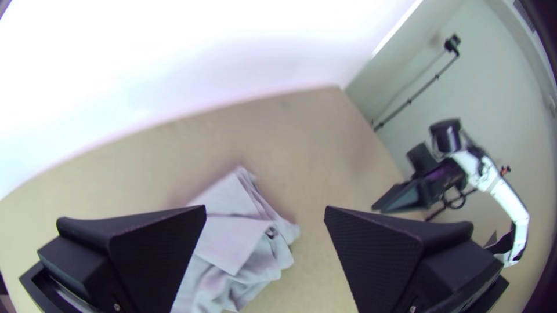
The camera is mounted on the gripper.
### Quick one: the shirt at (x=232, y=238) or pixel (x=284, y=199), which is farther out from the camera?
pixel (x=284, y=199)

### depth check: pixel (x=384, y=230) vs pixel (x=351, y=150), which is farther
pixel (x=351, y=150)

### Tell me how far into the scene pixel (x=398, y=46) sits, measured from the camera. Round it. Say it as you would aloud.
thirty-one inches

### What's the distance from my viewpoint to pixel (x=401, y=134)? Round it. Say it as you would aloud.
fifty-two inches

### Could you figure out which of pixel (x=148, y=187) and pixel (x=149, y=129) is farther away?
pixel (x=149, y=129)

